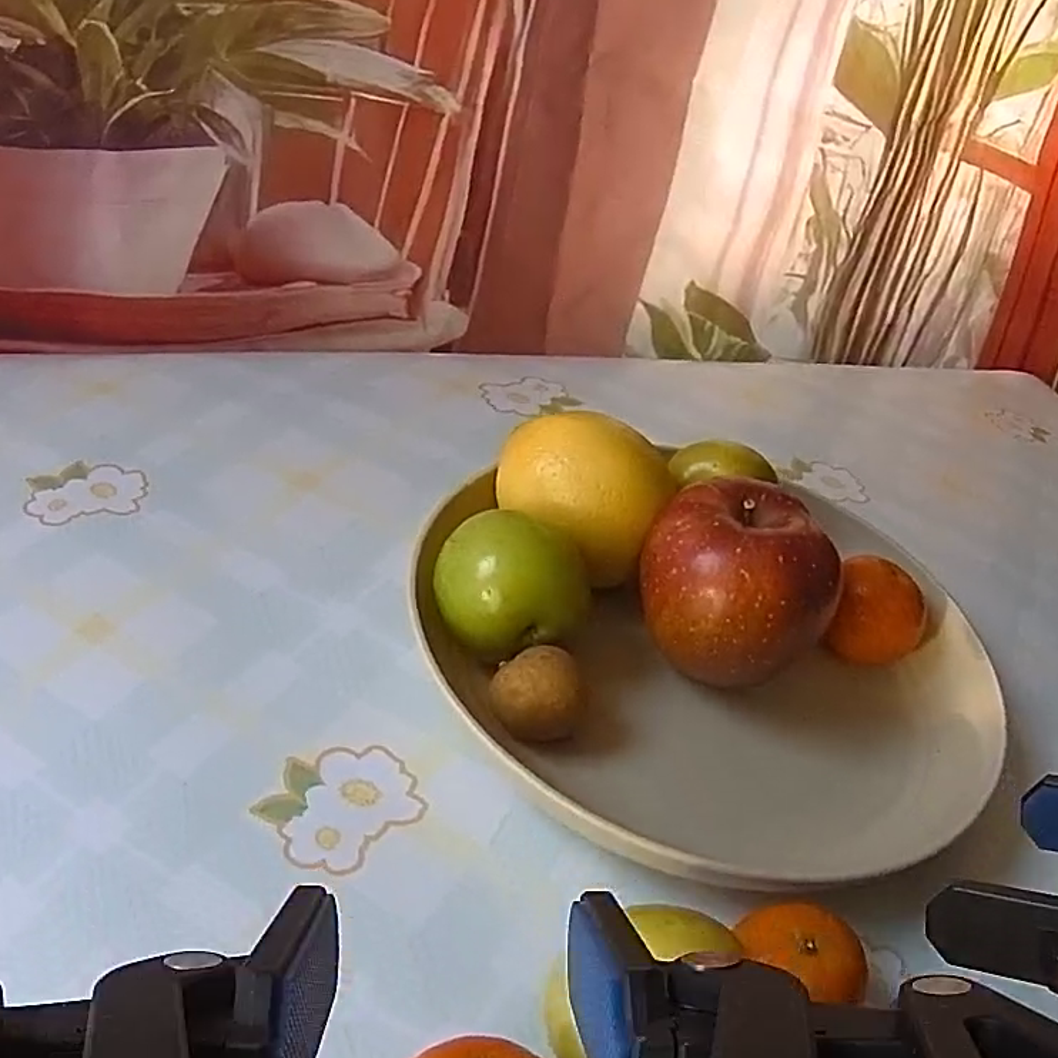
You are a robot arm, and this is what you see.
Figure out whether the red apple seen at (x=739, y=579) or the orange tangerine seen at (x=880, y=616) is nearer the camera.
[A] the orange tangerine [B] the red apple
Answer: B
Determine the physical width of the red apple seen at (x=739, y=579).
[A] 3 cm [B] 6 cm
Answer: B
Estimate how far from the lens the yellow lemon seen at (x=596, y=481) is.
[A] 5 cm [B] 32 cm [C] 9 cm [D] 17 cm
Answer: B
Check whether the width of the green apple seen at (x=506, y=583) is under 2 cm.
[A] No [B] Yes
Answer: A
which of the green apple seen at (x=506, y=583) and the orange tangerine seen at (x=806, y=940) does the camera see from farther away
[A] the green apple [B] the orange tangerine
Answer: A
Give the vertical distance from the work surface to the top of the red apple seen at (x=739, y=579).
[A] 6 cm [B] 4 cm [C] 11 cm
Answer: A
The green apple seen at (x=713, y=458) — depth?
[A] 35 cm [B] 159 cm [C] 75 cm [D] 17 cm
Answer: A
